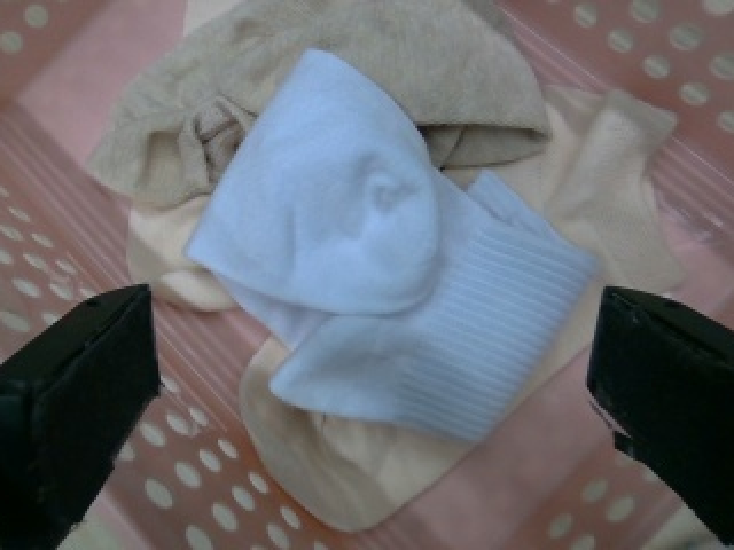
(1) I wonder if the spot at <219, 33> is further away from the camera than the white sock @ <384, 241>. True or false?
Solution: True
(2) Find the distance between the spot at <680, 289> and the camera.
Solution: About 18.3 centimetres from the camera.
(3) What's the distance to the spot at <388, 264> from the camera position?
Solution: I'd estimate 15.2 centimetres.
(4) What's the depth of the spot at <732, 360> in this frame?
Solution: Somewhere near 6.9 centimetres.
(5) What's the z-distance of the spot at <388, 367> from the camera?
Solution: The depth is 15.7 centimetres.
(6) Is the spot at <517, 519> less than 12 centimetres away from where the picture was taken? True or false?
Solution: False
